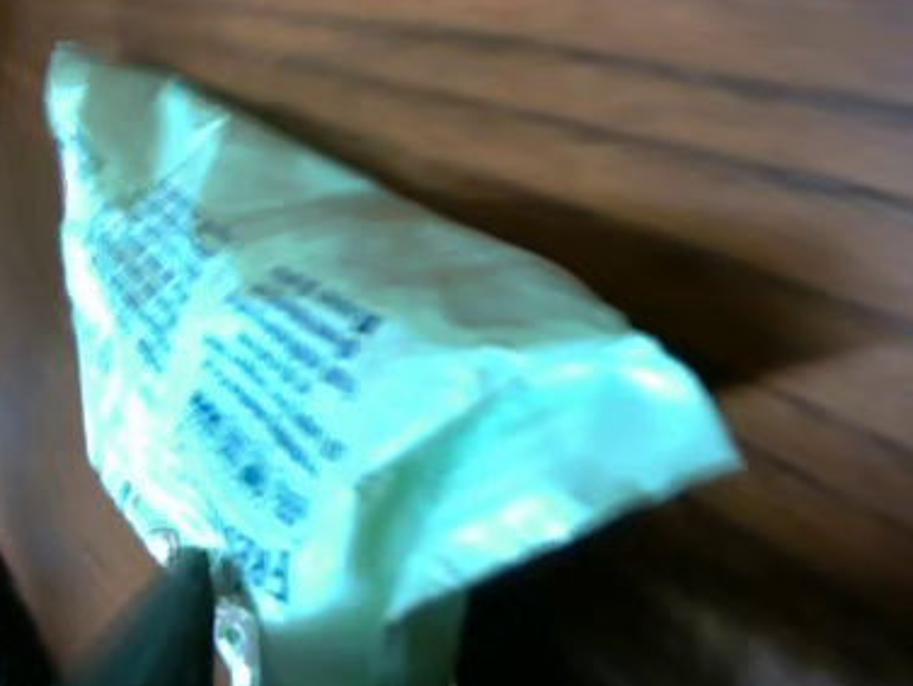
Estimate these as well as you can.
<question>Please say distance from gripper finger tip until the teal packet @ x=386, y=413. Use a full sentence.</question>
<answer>From the fingertips, the distance to the teal packet @ x=386, y=413 comes to 3.9 cm.</answer>
